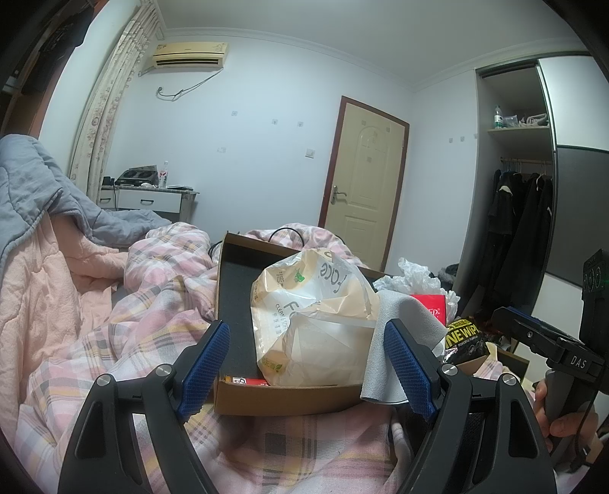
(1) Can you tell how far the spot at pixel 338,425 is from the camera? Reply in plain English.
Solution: The distance between the lens and the spot at pixel 338,425 is 12.4cm.
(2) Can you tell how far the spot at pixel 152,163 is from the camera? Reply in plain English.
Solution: The distance between the lens and the spot at pixel 152,163 is 171.9cm.
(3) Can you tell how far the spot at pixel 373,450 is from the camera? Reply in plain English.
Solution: The distance between the lens and the spot at pixel 373,450 is 9.4cm.
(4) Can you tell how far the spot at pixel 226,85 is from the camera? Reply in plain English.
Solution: The distance between the lens and the spot at pixel 226,85 is 172.0cm.
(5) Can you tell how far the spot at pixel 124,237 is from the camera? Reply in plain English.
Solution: The distance between the lens and the spot at pixel 124,237 is 61.7cm.
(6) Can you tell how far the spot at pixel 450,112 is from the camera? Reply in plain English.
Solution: The distance between the lens and the spot at pixel 450,112 is 170.2cm.
